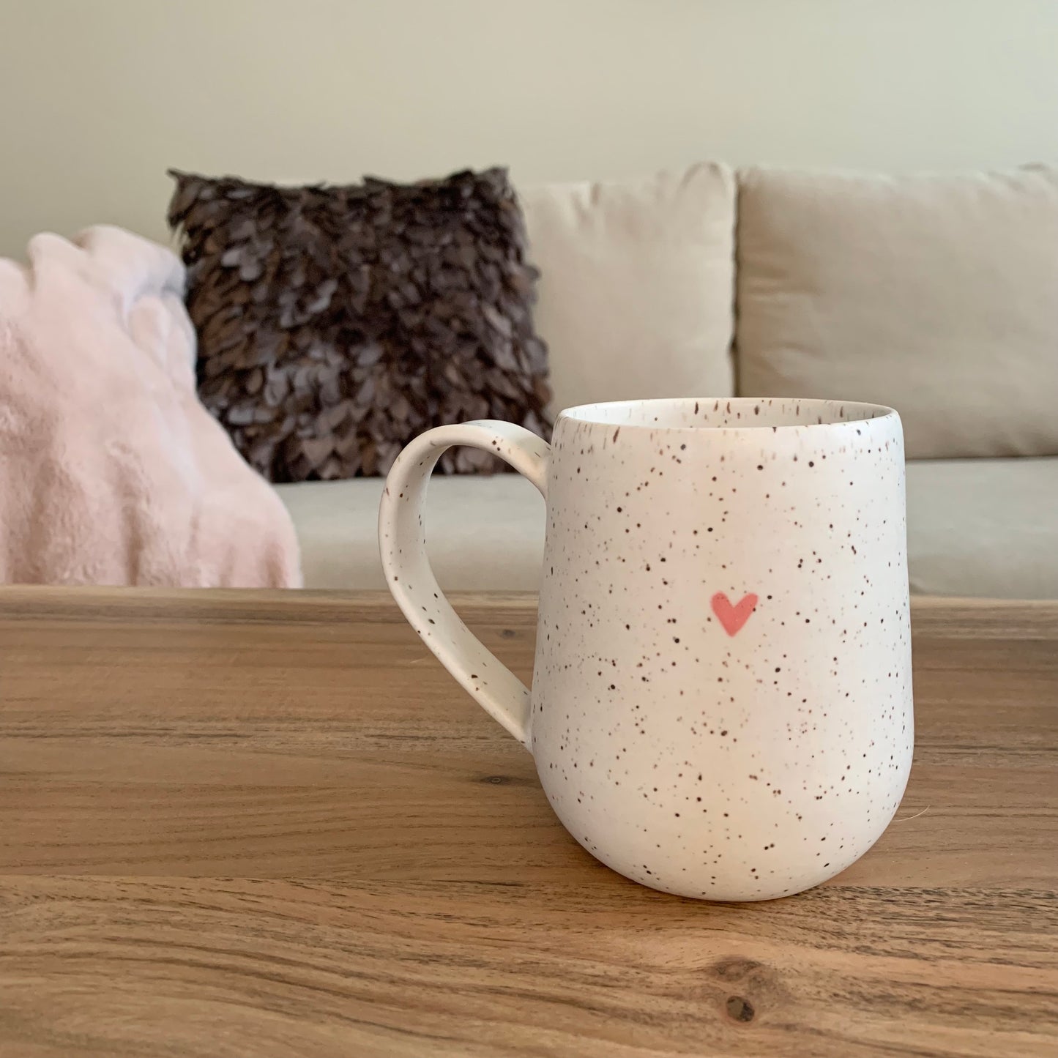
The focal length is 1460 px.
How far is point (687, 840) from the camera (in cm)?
32.9
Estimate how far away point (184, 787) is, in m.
0.380
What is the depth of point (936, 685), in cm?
42.3
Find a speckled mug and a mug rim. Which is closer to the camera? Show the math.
Speckled mug: pixel (701, 632), depth ≈ 32.2 cm
Mug rim: pixel (729, 406), depth ≈ 36.6 cm
Depths: 32.2 < 36.6
Closer to the camera: speckled mug
